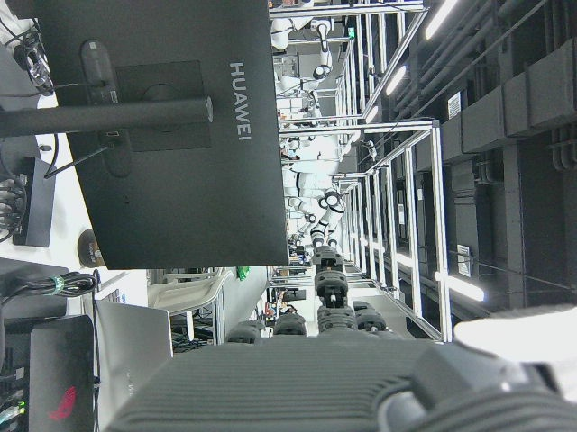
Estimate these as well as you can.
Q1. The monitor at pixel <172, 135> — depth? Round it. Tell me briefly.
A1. 63 cm from the camera.

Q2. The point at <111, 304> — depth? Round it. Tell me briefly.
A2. 80 cm from the camera.

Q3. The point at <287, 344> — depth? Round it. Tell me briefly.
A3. 11 cm from the camera.

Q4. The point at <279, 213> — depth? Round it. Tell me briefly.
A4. 67 cm from the camera.

